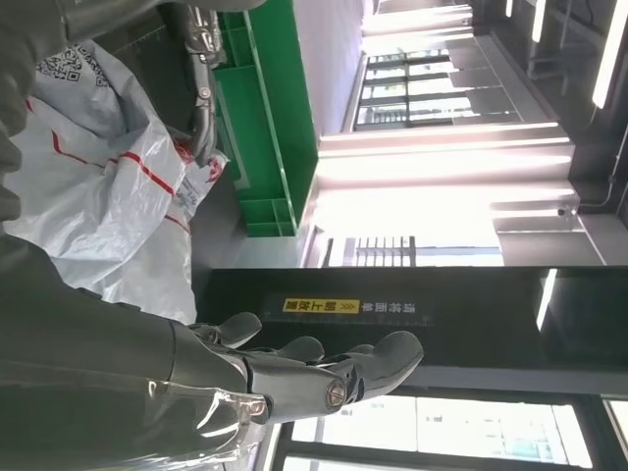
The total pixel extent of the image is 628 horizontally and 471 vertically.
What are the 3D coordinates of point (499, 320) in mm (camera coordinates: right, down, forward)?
(188, 86, 427)

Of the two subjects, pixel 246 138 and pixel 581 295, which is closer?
pixel 581 295

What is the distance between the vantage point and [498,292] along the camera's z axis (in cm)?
45.2

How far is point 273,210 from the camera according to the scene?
2.173ft

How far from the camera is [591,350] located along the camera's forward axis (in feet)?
1.28

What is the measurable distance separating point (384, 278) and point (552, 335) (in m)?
0.18

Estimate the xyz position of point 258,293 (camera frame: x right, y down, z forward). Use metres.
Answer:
(-0.068, 0.071, 0.514)

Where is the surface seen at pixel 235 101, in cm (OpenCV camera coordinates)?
(-11.0, -18.6, 58.8)

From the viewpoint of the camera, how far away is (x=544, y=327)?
1.360ft

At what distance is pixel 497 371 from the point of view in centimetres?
39.6

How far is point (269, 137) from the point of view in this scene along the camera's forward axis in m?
0.61

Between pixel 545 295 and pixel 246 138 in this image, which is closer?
pixel 545 295

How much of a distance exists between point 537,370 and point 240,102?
18.87 inches

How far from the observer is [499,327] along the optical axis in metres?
0.42

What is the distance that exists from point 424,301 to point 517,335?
96 mm

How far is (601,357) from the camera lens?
0.38 meters

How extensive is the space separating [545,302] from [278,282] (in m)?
0.30

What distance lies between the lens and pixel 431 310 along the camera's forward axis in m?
0.45

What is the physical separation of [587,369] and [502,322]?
0.08 meters

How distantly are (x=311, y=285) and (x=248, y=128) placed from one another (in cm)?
25.2
